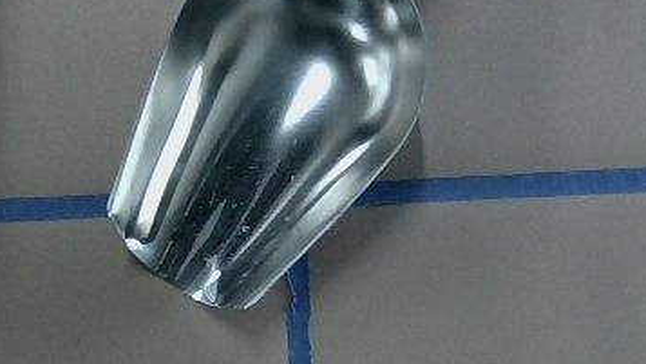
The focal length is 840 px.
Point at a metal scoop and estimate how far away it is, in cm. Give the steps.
Pixel: (286, 89)
Endpoints: (184, 6), (421, 101)
Apparent span = sqrt((421 - 184)^2 + (101 - 6)^2) = 255 px
True span ≈ 9.5 cm
Depth = focal length * true span / apparent span = 840 * 9.5 / 255 = 31.3 cm
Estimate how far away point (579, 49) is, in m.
0.34
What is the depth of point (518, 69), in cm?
34.1
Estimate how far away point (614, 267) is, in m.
0.34
